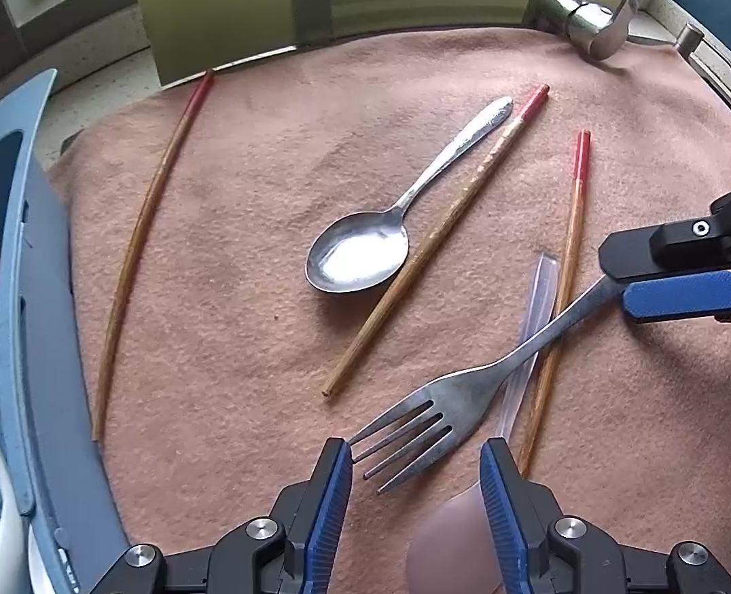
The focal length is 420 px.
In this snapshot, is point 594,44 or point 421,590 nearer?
point 421,590

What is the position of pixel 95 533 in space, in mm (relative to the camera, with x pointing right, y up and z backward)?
(-99, -78, -107)

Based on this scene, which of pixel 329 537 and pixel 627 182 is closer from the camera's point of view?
pixel 329 537

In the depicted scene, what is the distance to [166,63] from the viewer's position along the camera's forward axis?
253mm

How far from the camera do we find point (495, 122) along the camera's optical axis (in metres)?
0.209

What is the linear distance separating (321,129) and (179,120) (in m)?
0.091

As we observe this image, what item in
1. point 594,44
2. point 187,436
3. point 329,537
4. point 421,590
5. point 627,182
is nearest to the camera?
point 329,537

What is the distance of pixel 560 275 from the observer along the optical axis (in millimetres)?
169

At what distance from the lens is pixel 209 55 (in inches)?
10.38

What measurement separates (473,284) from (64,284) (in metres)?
0.193

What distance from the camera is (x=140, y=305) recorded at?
16.7 centimetres

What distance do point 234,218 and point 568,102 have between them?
8.25 inches

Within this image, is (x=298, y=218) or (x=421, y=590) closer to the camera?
(x=421, y=590)

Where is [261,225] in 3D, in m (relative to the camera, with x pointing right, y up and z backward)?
(-0.045, 0.031, -0.177)

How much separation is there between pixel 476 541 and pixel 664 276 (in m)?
0.116

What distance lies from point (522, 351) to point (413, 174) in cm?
9.6

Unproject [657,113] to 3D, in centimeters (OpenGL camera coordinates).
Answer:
(21.0, 14.6, -23.4)

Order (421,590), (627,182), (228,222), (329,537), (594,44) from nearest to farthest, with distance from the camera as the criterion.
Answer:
(329,537) → (421,590) → (228,222) → (627,182) → (594,44)

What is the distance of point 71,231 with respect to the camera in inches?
7.29

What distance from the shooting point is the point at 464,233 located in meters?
0.177

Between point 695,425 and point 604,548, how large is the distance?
0.436 feet

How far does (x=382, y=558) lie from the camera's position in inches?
4.85

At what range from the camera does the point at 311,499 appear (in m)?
0.087
